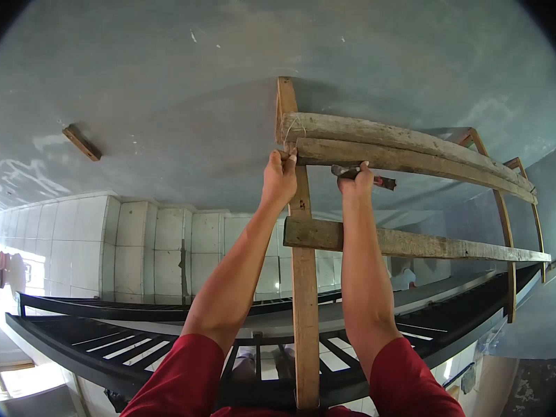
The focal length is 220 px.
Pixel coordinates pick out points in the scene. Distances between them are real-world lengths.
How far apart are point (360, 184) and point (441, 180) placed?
5.544 feet

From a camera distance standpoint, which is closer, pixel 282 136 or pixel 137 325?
pixel 282 136

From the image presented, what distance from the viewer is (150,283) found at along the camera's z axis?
58.50 inches

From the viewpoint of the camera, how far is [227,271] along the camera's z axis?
0.323 m

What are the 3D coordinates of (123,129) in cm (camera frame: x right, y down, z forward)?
(-72.1, -38.4, 76.4)

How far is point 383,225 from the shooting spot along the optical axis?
276.1cm

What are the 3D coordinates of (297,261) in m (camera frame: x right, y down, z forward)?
(0.041, 0.110, 0.438)

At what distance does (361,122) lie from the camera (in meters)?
0.524

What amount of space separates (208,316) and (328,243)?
0.262m

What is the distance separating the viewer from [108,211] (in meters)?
1.341

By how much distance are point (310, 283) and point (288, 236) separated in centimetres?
11.0

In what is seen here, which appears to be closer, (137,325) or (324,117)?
(324,117)

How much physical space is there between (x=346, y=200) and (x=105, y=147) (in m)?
1.156

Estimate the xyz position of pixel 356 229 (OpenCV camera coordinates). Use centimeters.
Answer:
(14.9, 3.7, 38.6)

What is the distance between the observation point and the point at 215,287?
306 mm

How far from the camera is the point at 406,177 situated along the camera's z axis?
4.825 feet

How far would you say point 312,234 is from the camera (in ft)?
1.371

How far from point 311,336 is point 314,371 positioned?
8.4 centimetres

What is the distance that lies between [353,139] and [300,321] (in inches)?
17.72

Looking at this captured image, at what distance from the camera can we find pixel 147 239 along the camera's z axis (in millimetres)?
1540
